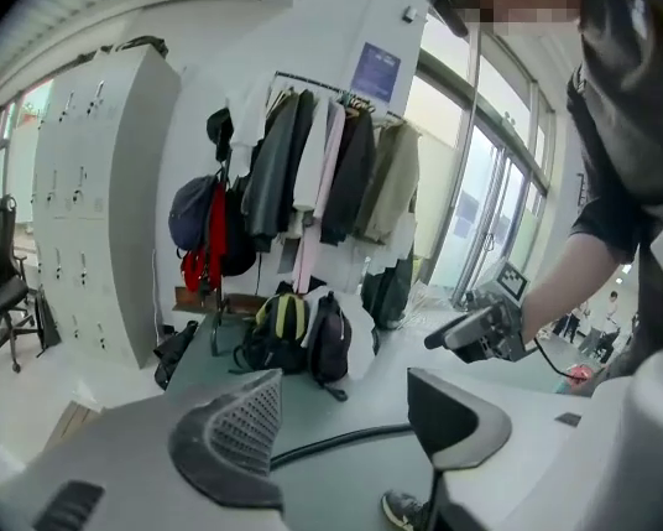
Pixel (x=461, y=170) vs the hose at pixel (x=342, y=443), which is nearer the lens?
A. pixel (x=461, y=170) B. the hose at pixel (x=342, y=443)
B
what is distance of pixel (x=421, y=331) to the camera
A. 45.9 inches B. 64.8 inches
B
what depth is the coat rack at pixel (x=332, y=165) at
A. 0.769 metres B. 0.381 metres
A
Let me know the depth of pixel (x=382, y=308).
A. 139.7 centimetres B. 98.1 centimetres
A
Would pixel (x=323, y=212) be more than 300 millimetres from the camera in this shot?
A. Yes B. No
A
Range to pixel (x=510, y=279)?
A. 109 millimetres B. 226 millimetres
B
